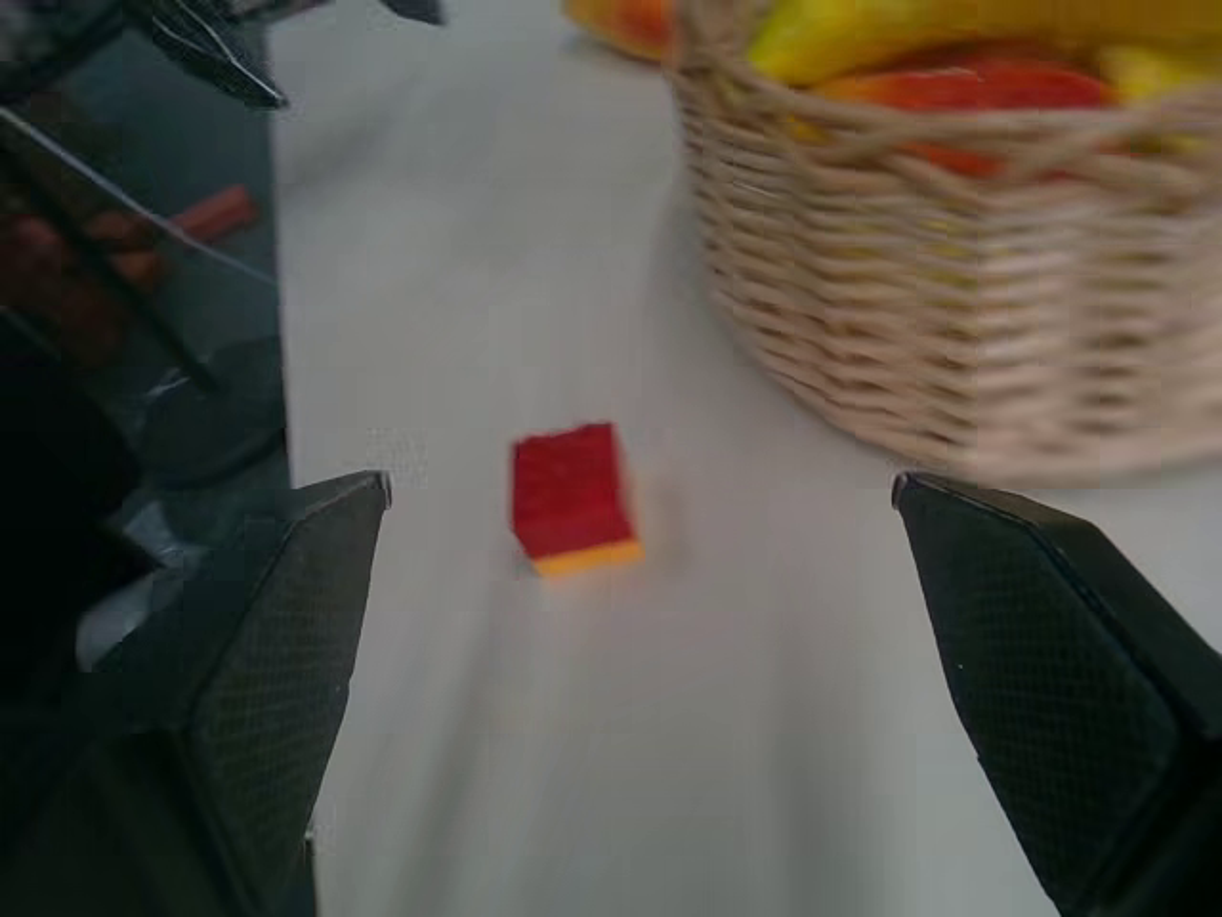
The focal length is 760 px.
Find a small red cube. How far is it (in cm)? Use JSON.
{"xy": [569, 497], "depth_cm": 19.0}
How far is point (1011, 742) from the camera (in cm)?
7.5
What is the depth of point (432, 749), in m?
0.191
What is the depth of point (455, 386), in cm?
26.7
